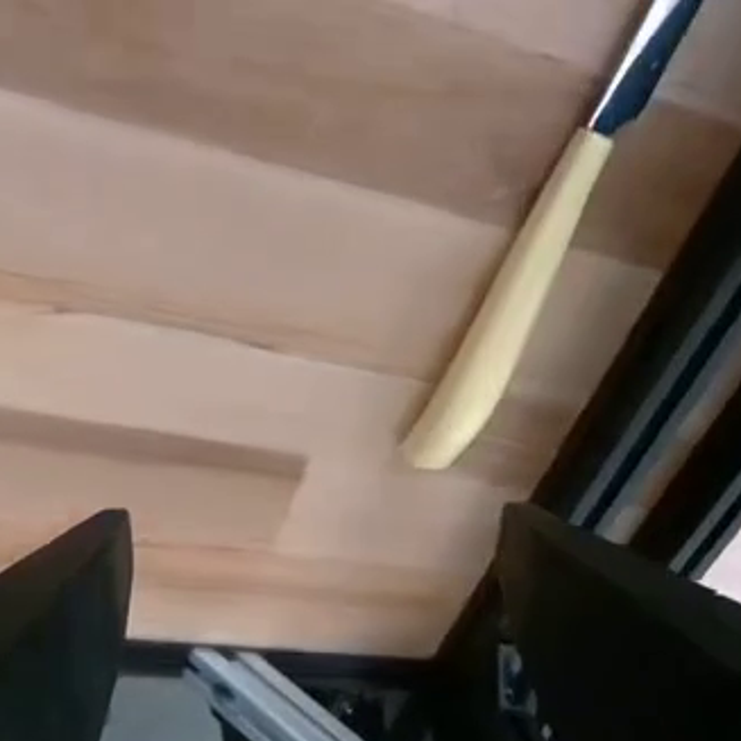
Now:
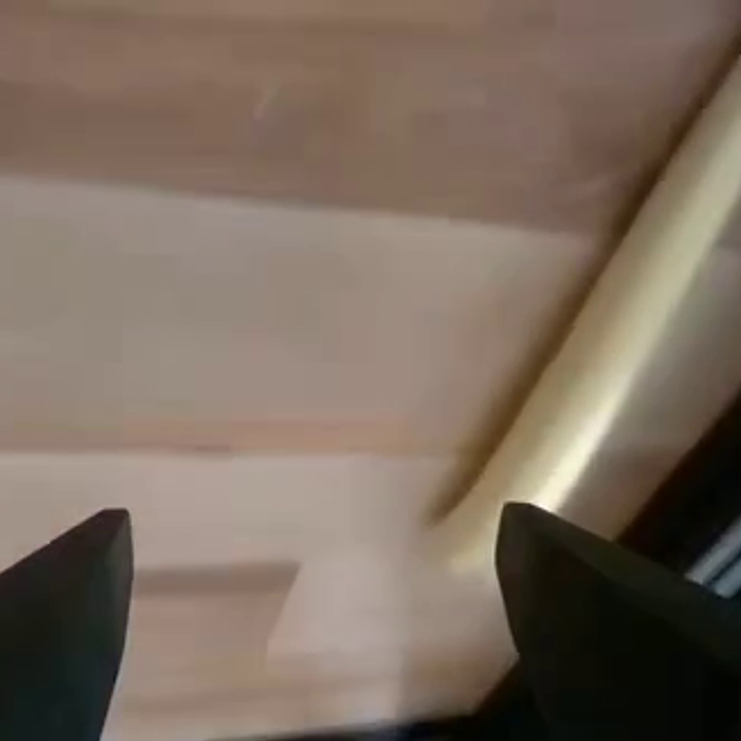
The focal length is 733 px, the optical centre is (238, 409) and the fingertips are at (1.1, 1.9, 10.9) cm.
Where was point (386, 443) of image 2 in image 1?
[370, 361]
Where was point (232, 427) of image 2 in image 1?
[277, 327]
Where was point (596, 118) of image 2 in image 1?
[505, 149]
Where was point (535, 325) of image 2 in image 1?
[468, 287]
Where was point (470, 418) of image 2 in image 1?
[426, 352]
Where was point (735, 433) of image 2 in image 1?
[600, 401]
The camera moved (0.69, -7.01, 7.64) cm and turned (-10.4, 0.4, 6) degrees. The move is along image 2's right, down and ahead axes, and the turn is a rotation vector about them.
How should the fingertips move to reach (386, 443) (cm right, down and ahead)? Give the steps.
Same point in image 1: (370, 361)
Lens distortion: small
Corrected for the turn = (370, 361) rotated by (10.4, -0.4, -6) degrees = (356, 211)
Parallax in y = 211 - 443 = -232 px
Pixels from centre = 211 - 409 = -198 px
Depth = (focal length · move down - pixels from centre · move ahead) / parallax = (733 · (-7.01) - (-198) · 7.64) / (-232) = (-5138.33 - (-1512.72)) / (-232) = -3625.61 / (-232) = 15.6 cm
Right of the camera = (x - centre x) · depth / focal length = (386 - 238) · 15.6 / 733 = 3.1 cm
Down from the camera = (y - centre y) · depth / focal length = (443 - 409) · 15.6 / 733 = 0.7 cm
From the fingertips = (right, down, depth) - fingertips = (3.1, 0.7, 15.6) - (1.1, 1.9, 10.9) = (2.0, -1.2, 4.7) cm
Would closing now pinch that exact spot? no
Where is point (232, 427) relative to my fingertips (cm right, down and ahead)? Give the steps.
Same point in image 1: (277, 327)
Lens distortion: small
Corrected for the turn = (277, 327) rotated by (10.4, -0.4, -6) degrees = (257, 185)
Parallax in y = 185 - 427 = -242 px
Pixels from centre = 185 - 409 = -224 px
Depth = (focal length · move down - pixels from centre · move ahead) / parallax = (733 · (-7.01) - (-224) · 7.64) / (-242) = (-5138.33 - (-1711.36)) / (-242) = -3426.97 / (-242) = 14.2 cm
Right of the camera = (x - centre x) · depth / focal length = (232 - 238) · 14.2 / 733 = -0.1 cm
Down from the camera = (y - centre y) · depth / focal length = (427 - 409) · 14.2 / 733 = 0.3 cm
From the fingertips = (right, down, depth) - fingertips = (-0.1, 0.3, 14.2) - (1.1, 1.9, 10.9) = (-1.2, -1.6, 3.3) cm
Would closing now pinch that exact spot? no
